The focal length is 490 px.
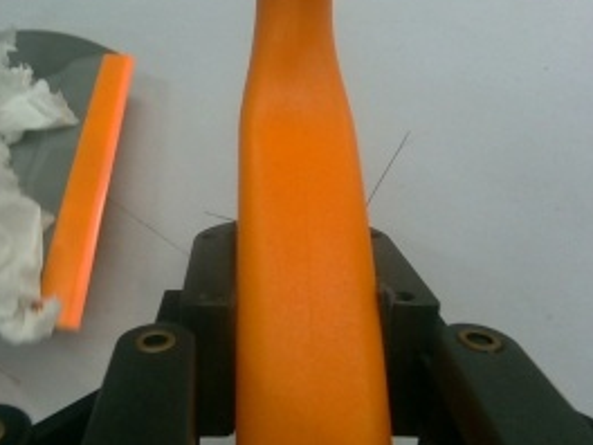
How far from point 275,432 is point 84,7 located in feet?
1.25

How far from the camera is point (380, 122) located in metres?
0.26

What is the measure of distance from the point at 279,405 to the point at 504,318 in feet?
0.48

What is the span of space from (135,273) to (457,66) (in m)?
0.21

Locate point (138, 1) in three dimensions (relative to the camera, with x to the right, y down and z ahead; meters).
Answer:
(-0.119, -0.165, 0.357)

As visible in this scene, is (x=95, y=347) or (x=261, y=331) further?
(x=95, y=347)

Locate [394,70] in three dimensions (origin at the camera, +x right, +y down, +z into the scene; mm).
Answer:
(54, -86, 287)

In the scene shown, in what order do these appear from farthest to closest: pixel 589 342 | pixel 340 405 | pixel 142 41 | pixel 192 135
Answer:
pixel 142 41
pixel 192 135
pixel 589 342
pixel 340 405

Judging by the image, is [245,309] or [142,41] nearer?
[245,309]

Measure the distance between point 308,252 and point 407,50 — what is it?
246 mm

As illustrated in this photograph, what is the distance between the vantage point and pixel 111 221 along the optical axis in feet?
0.76

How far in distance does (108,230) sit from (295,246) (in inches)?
6.71

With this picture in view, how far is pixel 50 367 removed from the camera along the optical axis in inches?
7.35

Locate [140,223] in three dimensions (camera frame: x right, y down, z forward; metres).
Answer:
(-0.076, 0.001, 0.230)

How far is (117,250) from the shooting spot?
0.22m

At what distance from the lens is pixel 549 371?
7.05 inches

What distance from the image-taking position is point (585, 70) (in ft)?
0.90

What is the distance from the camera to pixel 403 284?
8.5 centimetres

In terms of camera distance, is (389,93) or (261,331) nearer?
(261,331)

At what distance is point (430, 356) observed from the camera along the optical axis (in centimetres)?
7.8

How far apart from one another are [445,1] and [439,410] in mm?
309

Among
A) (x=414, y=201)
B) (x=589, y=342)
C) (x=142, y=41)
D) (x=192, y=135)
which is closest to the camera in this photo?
(x=589, y=342)

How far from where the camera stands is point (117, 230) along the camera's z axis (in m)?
0.23
